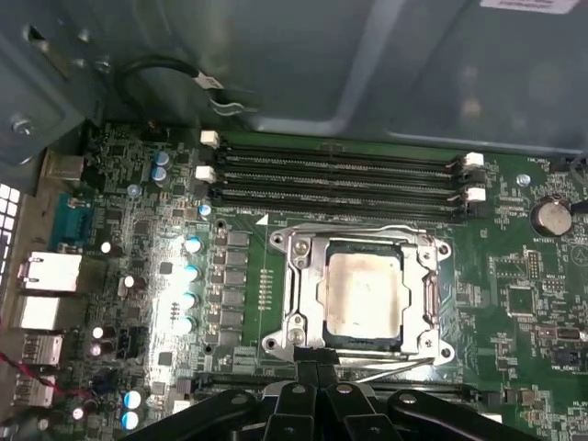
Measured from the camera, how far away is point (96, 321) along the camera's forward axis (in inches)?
7.47

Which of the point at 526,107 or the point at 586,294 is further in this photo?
the point at 586,294

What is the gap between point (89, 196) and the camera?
0.665ft

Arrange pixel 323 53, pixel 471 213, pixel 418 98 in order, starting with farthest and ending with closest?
pixel 471 213 > pixel 418 98 > pixel 323 53

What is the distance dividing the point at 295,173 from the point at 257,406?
13.4cm

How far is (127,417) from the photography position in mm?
174

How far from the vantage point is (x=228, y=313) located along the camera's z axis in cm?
18.9

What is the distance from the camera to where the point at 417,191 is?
0.703ft

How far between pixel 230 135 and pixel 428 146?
0.397 ft

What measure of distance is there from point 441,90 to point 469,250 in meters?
0.094

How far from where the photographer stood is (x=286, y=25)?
0.141 metres

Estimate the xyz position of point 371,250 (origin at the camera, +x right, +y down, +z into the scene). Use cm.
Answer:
(4.4, 1.4, 20.3)

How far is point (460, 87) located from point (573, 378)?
17.2 centimetres

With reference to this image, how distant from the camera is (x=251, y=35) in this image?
0.148 m

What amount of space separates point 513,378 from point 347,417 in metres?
0.152

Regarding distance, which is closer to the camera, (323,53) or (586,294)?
(323,53)

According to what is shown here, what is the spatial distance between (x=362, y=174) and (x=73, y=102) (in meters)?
0.148

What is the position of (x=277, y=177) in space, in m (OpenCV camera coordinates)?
(-0.009, -0.028, 0.212)

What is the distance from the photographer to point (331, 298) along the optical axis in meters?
0.193

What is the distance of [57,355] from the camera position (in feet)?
0.561

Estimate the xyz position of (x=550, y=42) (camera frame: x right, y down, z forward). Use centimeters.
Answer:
(9.8, -7.0, 13.7)

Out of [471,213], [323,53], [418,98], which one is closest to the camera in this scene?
[323,53]
